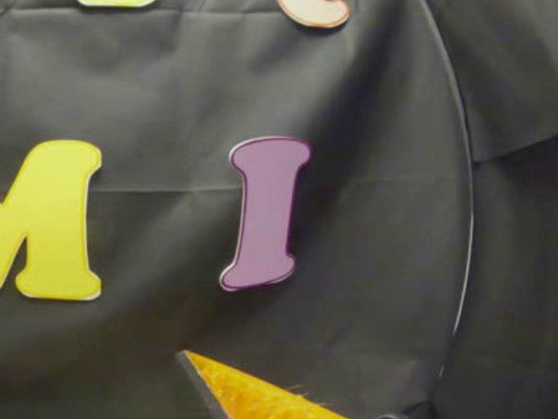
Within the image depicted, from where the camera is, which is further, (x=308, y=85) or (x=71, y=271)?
(x=308, y=85)

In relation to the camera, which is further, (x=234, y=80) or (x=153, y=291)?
(x=234, y=80)

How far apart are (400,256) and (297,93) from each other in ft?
1.436

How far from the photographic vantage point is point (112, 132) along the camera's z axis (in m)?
0.633

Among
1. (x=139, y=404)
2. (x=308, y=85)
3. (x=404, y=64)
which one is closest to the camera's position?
(x=139, y=404)

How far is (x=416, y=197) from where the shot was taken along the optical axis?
867 mm

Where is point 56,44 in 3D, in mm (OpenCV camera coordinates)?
(-393, -364, 607)

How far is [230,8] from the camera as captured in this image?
76.8 centimetres

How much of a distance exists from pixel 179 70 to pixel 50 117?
0.879 feet

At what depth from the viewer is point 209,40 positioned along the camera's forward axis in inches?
28.87

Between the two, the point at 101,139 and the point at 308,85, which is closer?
the point at 101,139

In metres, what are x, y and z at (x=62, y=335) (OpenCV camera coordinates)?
(-0.352, 0.260, 0.590)

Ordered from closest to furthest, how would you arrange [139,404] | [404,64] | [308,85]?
1. [139,404]
2. [308,85]
3. [404,64]

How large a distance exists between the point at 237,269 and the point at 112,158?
0.319 meters

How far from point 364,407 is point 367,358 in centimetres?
12.2

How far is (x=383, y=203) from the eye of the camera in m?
0.835

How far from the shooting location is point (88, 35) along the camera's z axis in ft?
2.086

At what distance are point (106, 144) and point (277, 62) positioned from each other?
406 mm

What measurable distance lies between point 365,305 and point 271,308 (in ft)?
0.694

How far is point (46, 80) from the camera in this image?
592 millimetres

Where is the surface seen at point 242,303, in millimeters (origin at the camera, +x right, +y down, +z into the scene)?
(-59, 202, 750)

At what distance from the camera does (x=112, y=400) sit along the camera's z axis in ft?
2.130

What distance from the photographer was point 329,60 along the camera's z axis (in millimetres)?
813
